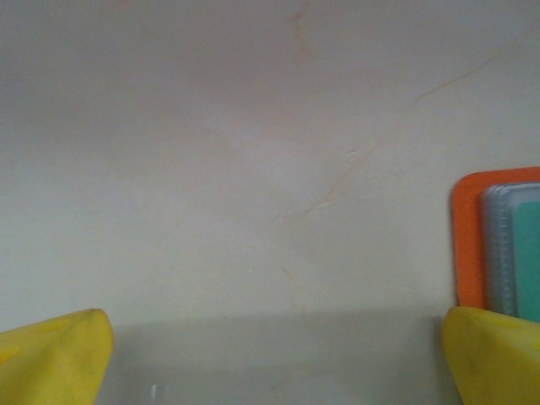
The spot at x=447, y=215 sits 9.8 centimetres from the camera.
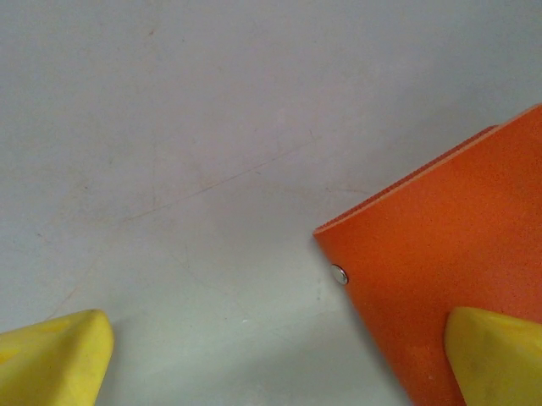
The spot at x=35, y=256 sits 10.2 centimetres from the camera.
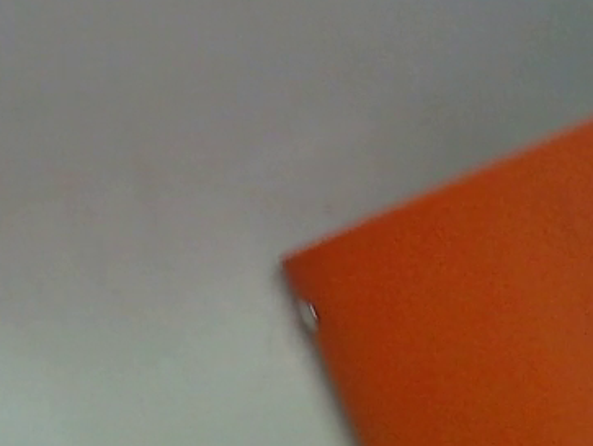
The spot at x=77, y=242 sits 14.0 centimetres from the camera.
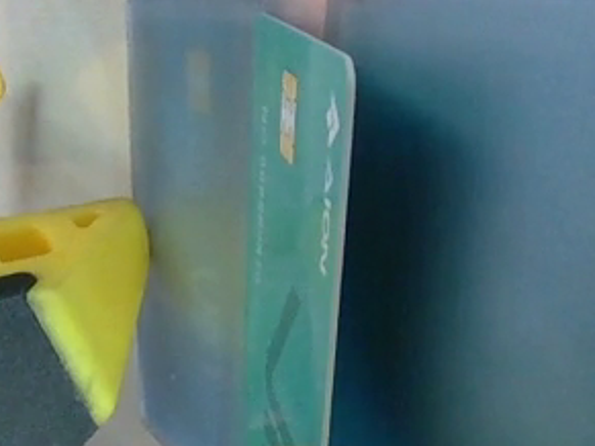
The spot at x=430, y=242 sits 9.7 centimetres from the camera.
